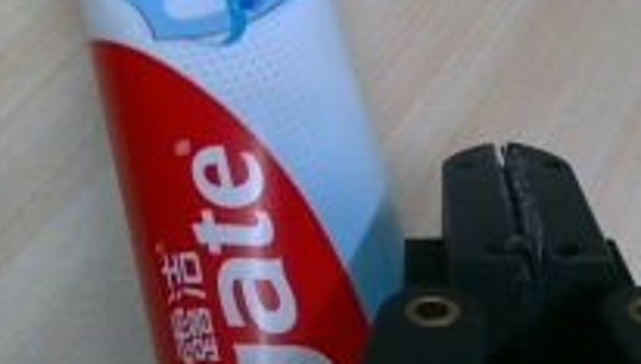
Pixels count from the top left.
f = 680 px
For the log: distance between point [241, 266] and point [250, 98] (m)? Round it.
Approx. 0.03 meters.
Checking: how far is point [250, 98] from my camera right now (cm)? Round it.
Approx. 11 centimeters.
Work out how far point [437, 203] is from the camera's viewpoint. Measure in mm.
Approx. 135 millimeters.
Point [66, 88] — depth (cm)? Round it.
Approx. 14 centimeters.
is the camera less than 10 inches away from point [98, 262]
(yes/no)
Yes.
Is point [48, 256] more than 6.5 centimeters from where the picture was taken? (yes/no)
Yes.
